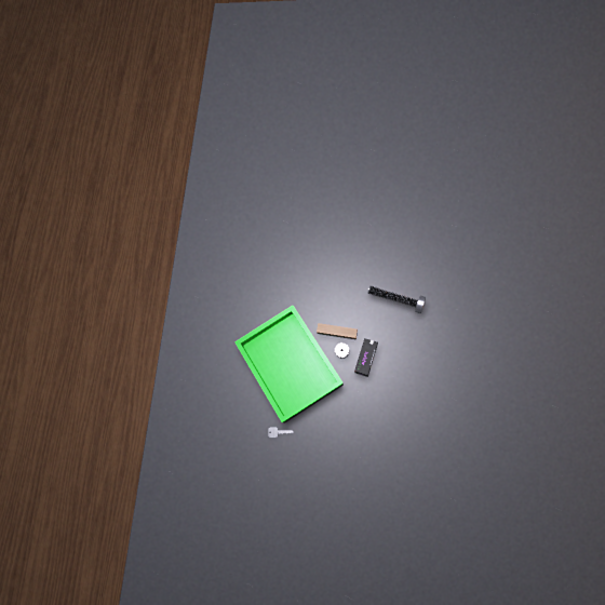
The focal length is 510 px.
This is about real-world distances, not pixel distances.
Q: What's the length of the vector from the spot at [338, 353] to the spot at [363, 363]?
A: 6 centimetres.
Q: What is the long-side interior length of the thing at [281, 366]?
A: 18 centimetres.
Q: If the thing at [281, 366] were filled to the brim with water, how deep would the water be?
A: 3 centimetres.
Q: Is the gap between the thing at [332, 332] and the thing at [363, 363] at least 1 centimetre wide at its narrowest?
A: Yes.
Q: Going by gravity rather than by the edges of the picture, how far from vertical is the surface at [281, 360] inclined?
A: 90°.
